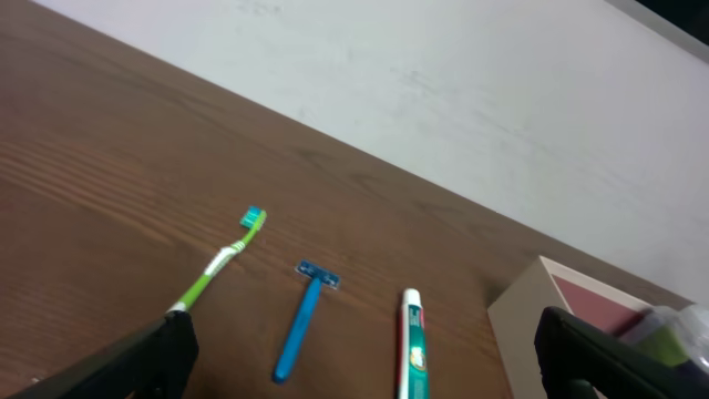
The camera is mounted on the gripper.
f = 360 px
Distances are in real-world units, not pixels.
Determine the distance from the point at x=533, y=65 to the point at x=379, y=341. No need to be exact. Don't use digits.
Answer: Forty-six centimetres.
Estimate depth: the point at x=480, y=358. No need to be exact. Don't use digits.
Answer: Thirty-five centimetres.
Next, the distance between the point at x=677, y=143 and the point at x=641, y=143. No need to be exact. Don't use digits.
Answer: Six centimetres.
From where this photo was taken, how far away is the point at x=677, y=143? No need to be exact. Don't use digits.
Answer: Fifty-eight centimetres.
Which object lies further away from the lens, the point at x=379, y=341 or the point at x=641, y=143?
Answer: The point at x=641, y=143.
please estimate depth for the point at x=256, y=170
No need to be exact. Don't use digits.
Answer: Forty-three centimetres.
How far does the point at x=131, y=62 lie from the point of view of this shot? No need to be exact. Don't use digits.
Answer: Fifty-one centimetres.
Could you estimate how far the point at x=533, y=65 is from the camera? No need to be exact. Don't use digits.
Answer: Fifty-four centimetres.
